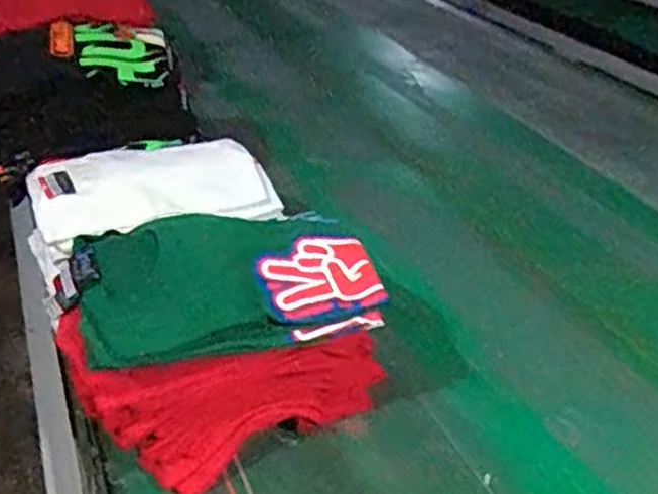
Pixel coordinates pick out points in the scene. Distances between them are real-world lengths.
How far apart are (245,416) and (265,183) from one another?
0.346 meters

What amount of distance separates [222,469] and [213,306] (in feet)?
0.566

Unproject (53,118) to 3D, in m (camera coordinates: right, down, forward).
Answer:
(-0.415, -0.194, 1.147)

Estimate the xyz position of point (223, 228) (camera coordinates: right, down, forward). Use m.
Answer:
(-0.114, -0.020, 0.819)

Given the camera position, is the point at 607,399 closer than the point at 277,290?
No

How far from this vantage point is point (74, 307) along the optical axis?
2.417 ft

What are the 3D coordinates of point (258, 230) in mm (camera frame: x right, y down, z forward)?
(-77, -18, 830)

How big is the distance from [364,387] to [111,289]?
0.294m

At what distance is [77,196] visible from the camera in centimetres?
95.8

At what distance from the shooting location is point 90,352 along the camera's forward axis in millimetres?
709

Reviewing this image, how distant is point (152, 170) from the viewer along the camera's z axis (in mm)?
1009

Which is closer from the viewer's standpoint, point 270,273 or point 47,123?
point 270,273

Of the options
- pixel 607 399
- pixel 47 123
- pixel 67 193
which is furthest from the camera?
pixel 47 123

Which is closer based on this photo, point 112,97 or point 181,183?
point 181,183

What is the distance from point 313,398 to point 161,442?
0.533ft

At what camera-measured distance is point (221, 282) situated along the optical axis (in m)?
0.756

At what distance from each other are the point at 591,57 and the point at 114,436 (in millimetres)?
939

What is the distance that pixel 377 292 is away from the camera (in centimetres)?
75.8

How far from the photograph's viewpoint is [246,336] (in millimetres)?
739

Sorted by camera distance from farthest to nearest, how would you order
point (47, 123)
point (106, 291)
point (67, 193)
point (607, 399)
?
point (47, 123) → point (67, 193) → point (607, 399) → point (106, 291)

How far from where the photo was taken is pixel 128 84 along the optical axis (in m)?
1.166

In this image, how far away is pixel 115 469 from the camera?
76.2cm

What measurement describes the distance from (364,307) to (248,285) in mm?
116
